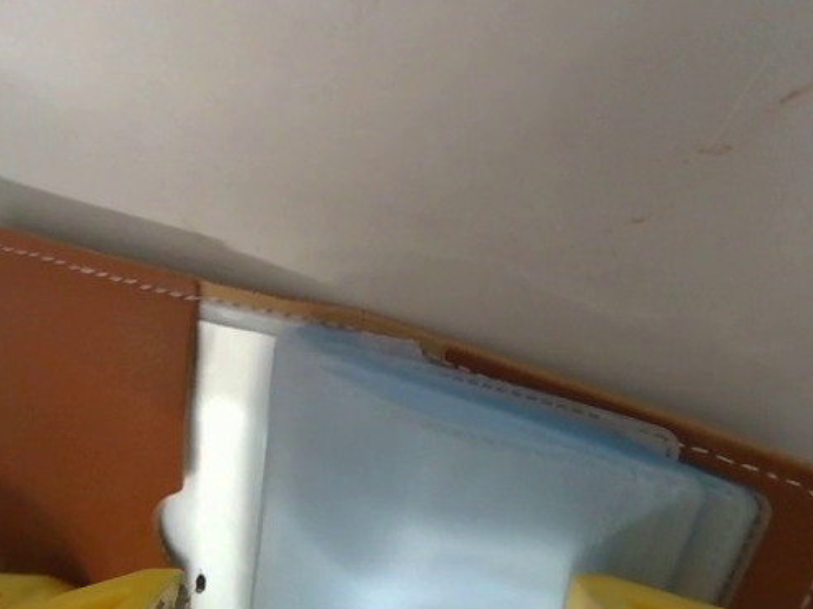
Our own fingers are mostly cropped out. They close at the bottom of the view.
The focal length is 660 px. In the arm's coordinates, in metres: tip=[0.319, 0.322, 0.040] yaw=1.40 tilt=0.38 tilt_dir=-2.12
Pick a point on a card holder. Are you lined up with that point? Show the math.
Card holder: at (73, 338)
Spot straight below the gripper: (384, 587)
Gap right in the image ≈ -0.067 m
Gap up in the image ≈ 0.028 m
Image right, in the arm's axes = (cos(yaw), sin(yaw)) = (cos(1.40), sin(1.40)) = (0.170, 0.985)
Image up, in the arm's axes = (-sin(yaw), cos(yaw)) = (-0.985, 0.170)
Move = gap right × image right + gap up × image up = -0.067 × (0.170, 0.985) + 0.028 × (-0.985, 0.170) = (-0.039, -0.061) m
Goal = tip + move = (0.319, 0.322) + (-0.039, -0.061) = (0.280, 0.261) m
Length of the move = √((-0.039)² + (-0.061)²) = 0.072 m
Lined up (within 0.02 m)? 0.072 ≥ 0.02, so no
